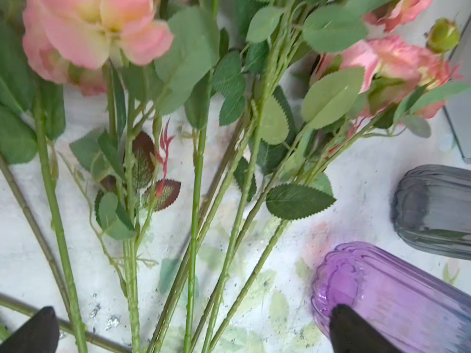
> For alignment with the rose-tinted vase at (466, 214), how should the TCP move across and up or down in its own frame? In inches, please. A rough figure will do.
Shift 11 inches right and 4 inches down.
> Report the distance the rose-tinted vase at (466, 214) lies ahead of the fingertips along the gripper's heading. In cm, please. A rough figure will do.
Roughly 18 centimeters ahead of the tips.
